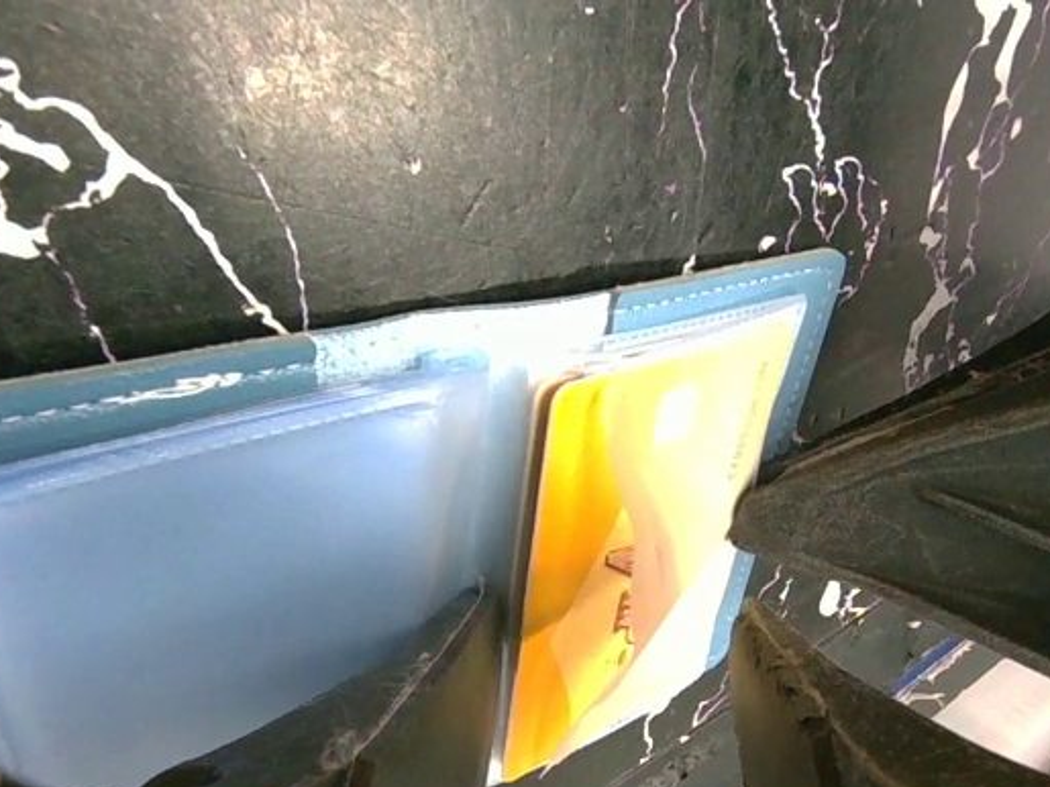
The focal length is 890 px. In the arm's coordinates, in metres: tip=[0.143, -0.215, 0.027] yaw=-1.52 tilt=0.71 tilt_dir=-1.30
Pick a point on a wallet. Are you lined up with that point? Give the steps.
Wallet: at (113, 551)
Going straight down, the gripper lands at: (584, 580)
Offset right in the image ~ -0.061 m
Offset up in the image ~ 0.044 m
Image right, in the arm's axes = (cos(yaw), sin(yaw)) = (cos(-1.52), sin(-1.52)) = (0.051, -0.999)
Image up, in the arm's axes = (-sin(yaw), cos(yaw)) = (0.999, 0.051)
Move = offset right * image right + offset up * image up = -0.061 * (0.051, -0.999) + 0.044 * (0.999, 0.051) = (0.041, 0.063) m
Target = tip + move = (0.143, -0.215) + (0.041, 0.063) = (0.184, -0.152) m
Length of the move = sqrt(0.041**2 + 0.063**2) = 0.075 m
Lined up (within 0.02 m)? 0.075 >= 0.02, so no
